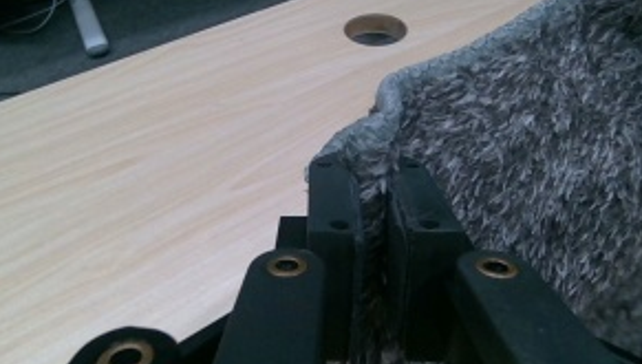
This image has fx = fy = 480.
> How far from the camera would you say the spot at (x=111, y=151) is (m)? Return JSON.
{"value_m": 0.296}
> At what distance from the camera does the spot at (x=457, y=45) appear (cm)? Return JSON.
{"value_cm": 36.1}
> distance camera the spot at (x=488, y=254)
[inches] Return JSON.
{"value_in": 2.8}
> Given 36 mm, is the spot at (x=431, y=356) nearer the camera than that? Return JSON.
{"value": false}
